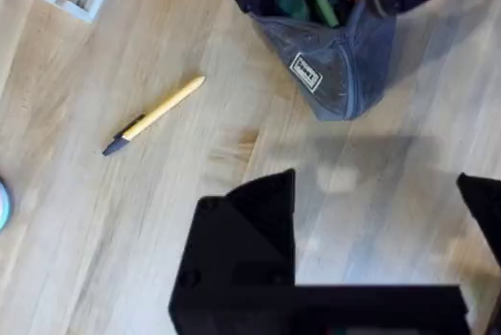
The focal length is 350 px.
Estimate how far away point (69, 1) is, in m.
0.379
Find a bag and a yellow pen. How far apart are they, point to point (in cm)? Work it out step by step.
Bag: pixel (334, 59), depth: about 29.5 cm
Yellow pen: pixel (146, 119), depth: about 39.9 cm
Gap in the image plane: about 20.6 cm
Depth gap = 39.9 - 29.5 = 10.4 cm
Straight-line distance = sqrt(gap in the image plane^2 + depth gap^2) = sqrt(20.6^2 + 10.4^2) = 23.1 cm
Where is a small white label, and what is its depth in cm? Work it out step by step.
Position in the image: (309, 75)
Edges: (294, 61), (318, 85)
Span in the image = sqrt((318 - 294)^2 + (85 - 61)^2) = 34 px
Actual span: about 3.4 cm
Distance = focal length * actual span / span in the image = 350 * 3.4 / 34 = 35.0 cm
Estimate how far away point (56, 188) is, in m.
0.422
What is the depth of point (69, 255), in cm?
41.7
